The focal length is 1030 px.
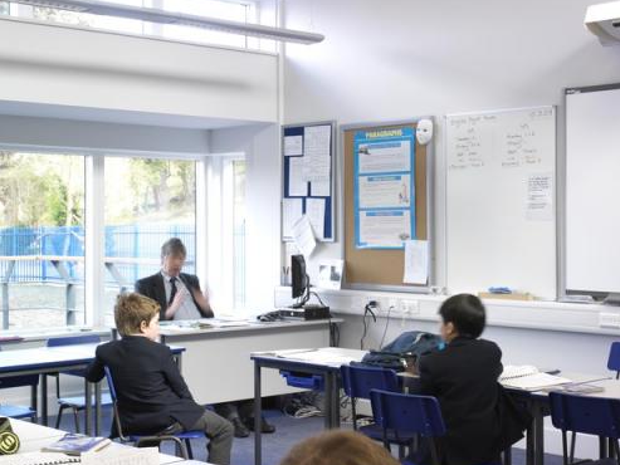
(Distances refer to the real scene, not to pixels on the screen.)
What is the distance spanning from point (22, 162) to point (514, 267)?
3.95 meters

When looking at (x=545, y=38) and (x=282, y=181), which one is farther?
(x=282, y=181)

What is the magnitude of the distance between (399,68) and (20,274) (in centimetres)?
339

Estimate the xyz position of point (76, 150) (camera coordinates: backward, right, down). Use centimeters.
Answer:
(-836, -191, -67)

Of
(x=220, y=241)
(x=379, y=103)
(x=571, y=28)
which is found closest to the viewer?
(x=571, y=28)

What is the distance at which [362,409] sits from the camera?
802 cm

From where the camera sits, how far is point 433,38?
24.5ft

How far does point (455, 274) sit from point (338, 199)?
1.28 metres

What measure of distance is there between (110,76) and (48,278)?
1.83m

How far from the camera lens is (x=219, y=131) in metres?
9.26

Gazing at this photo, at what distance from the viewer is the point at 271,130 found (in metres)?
8.69

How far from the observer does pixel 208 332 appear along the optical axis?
7273mm

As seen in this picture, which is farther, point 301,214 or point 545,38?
point 301,214

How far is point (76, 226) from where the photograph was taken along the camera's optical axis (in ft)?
28.0

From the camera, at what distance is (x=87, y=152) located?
851cm

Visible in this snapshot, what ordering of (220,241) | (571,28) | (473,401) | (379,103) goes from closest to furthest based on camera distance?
1. (473,401)
2. (571,28)
3. (379,103)
4. (220,241)

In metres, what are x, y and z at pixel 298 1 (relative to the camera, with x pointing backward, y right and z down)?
(-8.61, -0.10, -1.93)

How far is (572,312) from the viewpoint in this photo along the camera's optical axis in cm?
648

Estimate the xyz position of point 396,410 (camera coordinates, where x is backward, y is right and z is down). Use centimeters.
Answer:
(-441, 37, 77)

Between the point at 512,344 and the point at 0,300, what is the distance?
3965 mm

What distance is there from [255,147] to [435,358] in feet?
15.3

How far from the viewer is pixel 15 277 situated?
320 inches

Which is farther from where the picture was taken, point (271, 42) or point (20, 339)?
point (271, 42)
